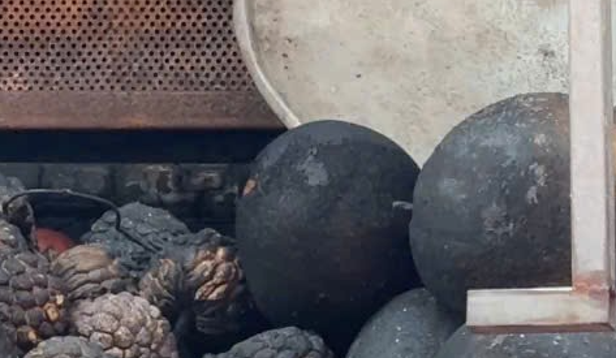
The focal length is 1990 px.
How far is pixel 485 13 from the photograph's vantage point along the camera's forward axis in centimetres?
619

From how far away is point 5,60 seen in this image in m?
6.39

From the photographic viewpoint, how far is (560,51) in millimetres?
6158

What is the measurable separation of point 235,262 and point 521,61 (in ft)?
4.14

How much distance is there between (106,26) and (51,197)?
63 cm

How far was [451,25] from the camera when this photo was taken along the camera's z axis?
6.18 meters

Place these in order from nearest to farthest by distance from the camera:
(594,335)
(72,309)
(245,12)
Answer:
(594,335) → (72,309) → (245,12)

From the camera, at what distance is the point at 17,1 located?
6393mm

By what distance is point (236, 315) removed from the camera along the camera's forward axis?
542cm

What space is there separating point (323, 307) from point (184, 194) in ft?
3.85

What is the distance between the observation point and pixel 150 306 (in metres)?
5.06

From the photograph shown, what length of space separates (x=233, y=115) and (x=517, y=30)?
921 mm

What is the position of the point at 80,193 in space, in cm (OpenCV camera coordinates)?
(-67, 4, 582)

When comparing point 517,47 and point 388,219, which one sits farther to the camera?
point 517,47

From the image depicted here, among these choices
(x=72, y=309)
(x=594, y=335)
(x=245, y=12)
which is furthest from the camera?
(x=245, y=12)

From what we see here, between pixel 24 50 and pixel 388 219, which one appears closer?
pixel 388 219

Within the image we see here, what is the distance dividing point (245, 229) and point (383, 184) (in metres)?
0.41

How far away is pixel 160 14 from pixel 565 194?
7.17 feet

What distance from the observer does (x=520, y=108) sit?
15.6 ft

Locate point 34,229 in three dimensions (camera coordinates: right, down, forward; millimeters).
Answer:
(-796, 148, 5774)

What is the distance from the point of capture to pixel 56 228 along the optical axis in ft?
20.2

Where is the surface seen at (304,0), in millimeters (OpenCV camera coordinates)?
(-12, -553, 6188)
